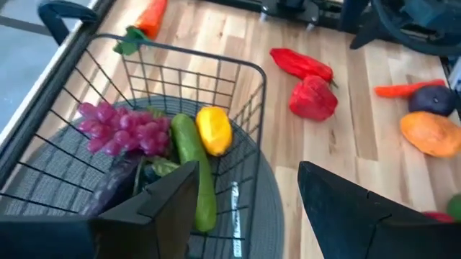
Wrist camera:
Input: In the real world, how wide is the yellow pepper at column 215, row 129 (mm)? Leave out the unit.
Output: 47
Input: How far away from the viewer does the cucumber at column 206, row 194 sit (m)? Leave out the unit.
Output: 0.293
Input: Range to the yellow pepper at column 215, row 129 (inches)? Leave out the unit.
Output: 12.7
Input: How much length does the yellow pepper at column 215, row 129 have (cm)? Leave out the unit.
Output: 7.4
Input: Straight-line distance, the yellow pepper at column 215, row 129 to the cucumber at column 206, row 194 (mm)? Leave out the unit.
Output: 87
